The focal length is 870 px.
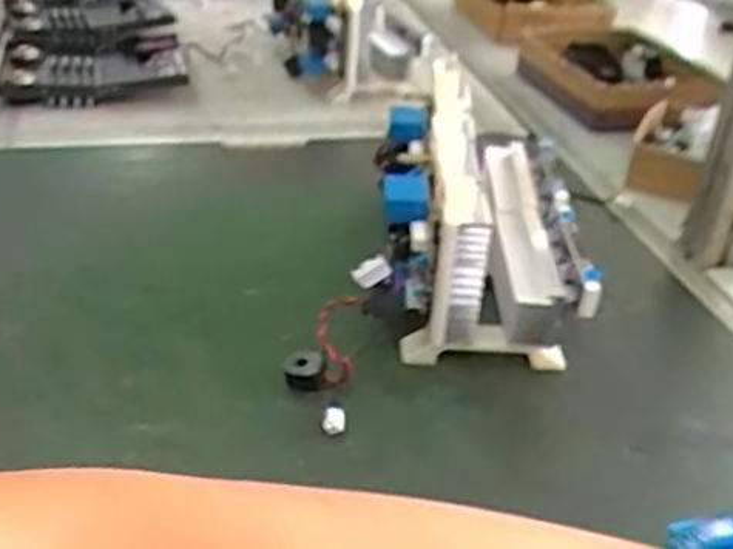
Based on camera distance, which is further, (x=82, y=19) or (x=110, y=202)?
(x=82, y=19)

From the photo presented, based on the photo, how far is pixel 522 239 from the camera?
654 mm

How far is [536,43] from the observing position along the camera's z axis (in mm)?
1049

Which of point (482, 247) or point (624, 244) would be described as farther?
point (624, 244)

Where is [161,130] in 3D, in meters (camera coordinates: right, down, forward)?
(-0.214, -0.151, 0.904)

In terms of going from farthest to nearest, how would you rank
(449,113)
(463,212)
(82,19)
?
(82,19) → (449,113) → (463,212)

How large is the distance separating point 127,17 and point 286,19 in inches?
9.20

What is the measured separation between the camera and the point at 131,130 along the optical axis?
90.0 centimetres

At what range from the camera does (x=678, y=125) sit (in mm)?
911

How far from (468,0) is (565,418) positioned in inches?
32.59

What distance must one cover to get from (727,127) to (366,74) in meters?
0.42

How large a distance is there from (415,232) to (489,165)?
0.23 meters

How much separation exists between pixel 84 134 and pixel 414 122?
39.5 centimetres

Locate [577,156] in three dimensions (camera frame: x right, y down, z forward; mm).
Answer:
(223, -125, 928)

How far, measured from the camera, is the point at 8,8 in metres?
1.19

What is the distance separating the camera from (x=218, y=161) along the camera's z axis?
0.87 meters

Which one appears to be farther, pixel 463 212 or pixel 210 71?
pixel 210 71

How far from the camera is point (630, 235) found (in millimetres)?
782

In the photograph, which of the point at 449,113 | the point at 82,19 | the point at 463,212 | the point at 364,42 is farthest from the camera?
the point at 82,19

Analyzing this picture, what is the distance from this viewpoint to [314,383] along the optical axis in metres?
0.56

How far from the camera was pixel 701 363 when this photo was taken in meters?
0.63

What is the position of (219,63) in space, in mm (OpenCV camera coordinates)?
(-176, -253, 1041)

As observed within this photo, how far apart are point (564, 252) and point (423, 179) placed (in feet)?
0.39
